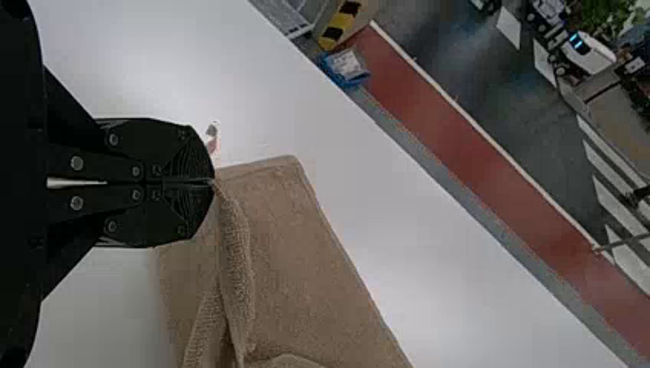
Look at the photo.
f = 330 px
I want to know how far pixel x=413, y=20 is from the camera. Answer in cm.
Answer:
The depth is 341.8 centimetres.
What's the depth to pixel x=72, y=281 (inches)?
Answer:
Estimated at 9.3 inches.
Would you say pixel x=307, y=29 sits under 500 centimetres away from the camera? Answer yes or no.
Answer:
yes
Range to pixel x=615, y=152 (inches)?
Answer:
It's roughly 209.9 inches from the lens.
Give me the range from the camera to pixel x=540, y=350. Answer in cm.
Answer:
That's 48.2 centimetres.
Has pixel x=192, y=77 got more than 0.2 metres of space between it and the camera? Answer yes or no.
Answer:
yes
